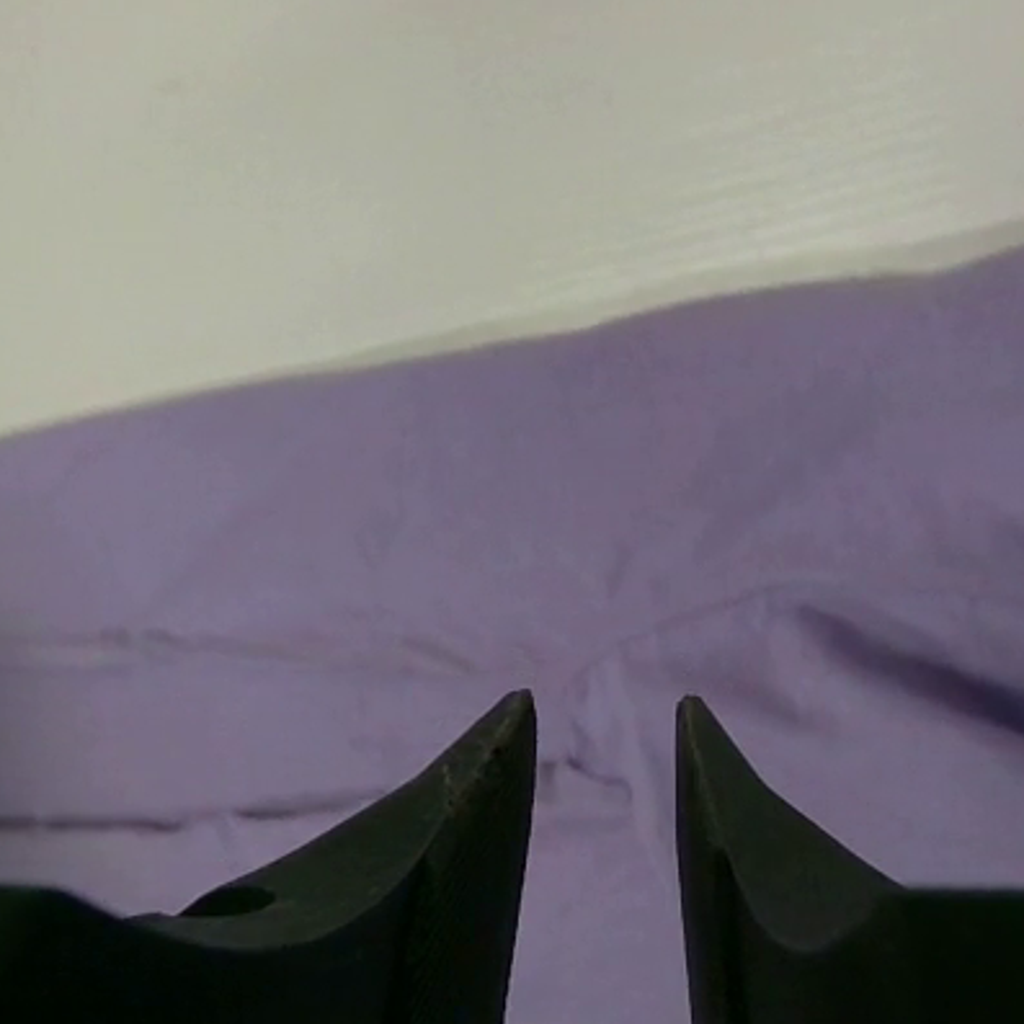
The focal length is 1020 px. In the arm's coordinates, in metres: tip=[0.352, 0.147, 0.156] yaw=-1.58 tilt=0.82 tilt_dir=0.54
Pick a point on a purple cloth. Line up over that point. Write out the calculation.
Purple cloth: pixel (826, 542)
Spot straight below the gripper: (879, 568)
Offset right in the image ≈ -0.015 m
Offset up in the image ≈ 0.006 m
Image right, in the arm's axes = (cos(yaw), sin(yaw)) = (cos(-1.58), sin(-1.58)) = (-0.009, -1.000)
Image up, in the arm's axes = (-sin(yaw), cos(yaw)) = (1.000, -0.009)
Move = offset right × image right + offset up × image up = -0.015 × (-0.009, -1.000) + 0.006 × (1.000, -0.009) = (0.006, 0.015) m
New position = tip + move = (0.352, 0.147) + (0.006, 0.015) = (0.358, 0.162) m
Length of the move = √(0.006² + 0.015²) = 0.016 m
Already lined up (within 0.02 m)? 0.016 < 0.02, so yes
